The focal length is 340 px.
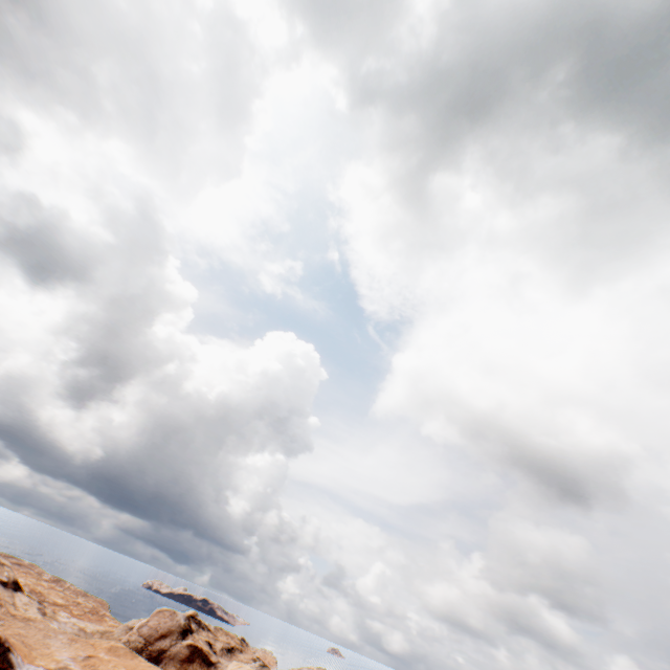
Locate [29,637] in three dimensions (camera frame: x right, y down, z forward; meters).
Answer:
(-21.81, 21.58, 23.94)

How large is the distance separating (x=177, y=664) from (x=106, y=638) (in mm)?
9622

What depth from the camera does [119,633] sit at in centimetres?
3928

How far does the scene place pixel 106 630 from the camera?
39.2 meters

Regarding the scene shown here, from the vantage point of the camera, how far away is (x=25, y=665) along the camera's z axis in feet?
62.2

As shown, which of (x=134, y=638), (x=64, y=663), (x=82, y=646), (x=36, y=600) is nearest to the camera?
(x=64, y=663)

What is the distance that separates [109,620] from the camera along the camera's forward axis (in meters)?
45.4

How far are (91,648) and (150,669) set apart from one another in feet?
15.2

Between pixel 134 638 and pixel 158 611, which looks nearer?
pixel 134 638

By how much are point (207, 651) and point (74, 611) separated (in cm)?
2005

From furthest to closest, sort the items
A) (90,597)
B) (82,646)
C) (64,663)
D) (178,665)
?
(90,597) > (178,665) > (82,646) > (64,663)

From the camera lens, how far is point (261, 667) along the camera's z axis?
122 ft

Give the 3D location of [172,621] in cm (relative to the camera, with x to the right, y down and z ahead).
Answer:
(-1930, 3395, 3972)

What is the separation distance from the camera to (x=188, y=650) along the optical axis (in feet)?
120

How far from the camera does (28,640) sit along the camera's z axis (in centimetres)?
2331

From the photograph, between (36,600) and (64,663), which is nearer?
(64,663)

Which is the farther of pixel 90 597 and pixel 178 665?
pixel 90 597

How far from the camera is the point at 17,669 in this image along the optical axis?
18375 millimetres

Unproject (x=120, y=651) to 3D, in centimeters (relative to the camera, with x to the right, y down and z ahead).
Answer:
(-1709, 2529, 2675)

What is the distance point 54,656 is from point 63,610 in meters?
27.3

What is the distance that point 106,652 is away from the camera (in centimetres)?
2536

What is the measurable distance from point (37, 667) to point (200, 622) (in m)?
33.3

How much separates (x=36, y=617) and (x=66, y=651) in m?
6.47
